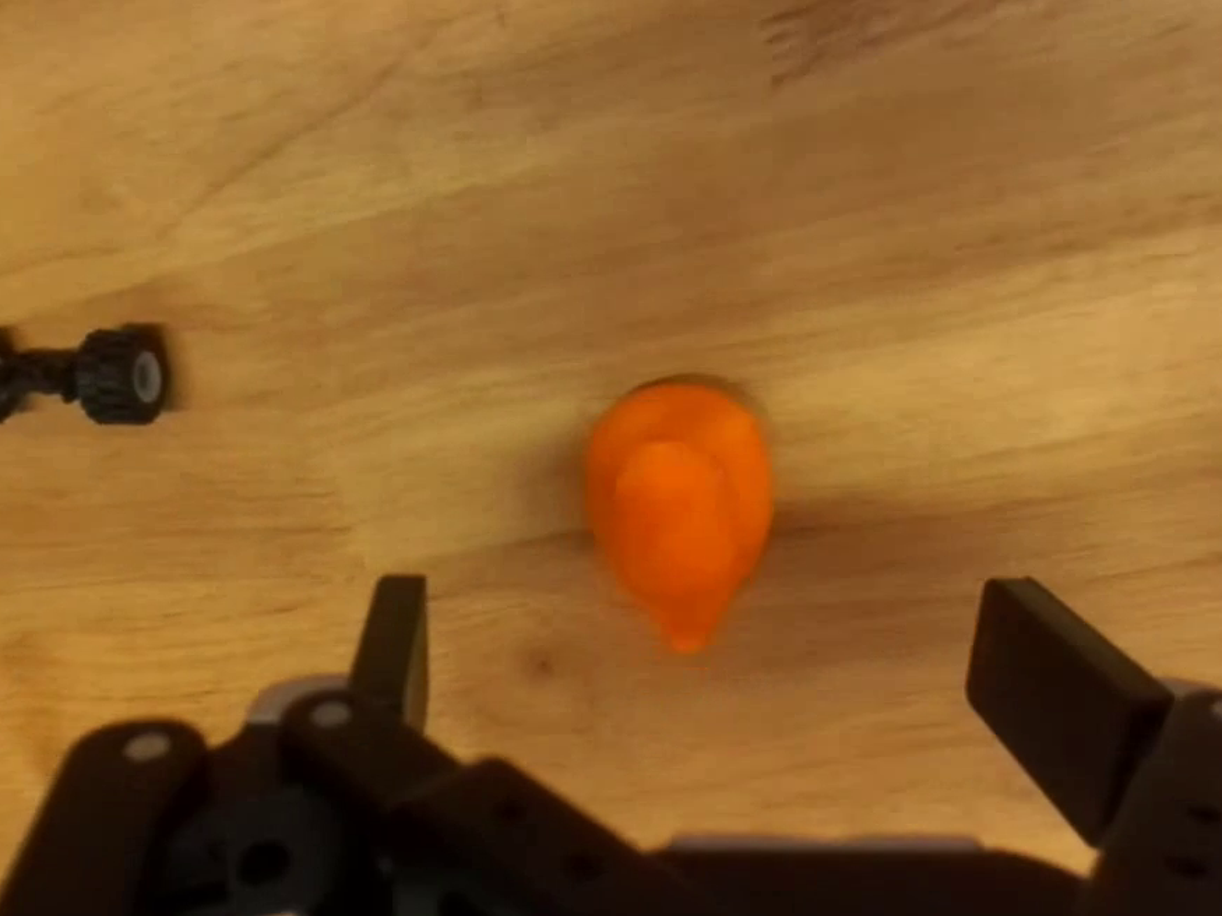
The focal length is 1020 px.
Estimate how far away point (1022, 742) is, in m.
0.146
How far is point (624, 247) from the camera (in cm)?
20.4
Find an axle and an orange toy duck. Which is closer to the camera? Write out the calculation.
Axle: pixel (45, 374), depth ≈ 22.1 cm
Orange toy duck: pixel (678, 500), depth ≈ 19.6 cm
Depths: 19.6 < 22.1
Closer to the camera: orange toy duck
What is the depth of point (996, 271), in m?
0.194
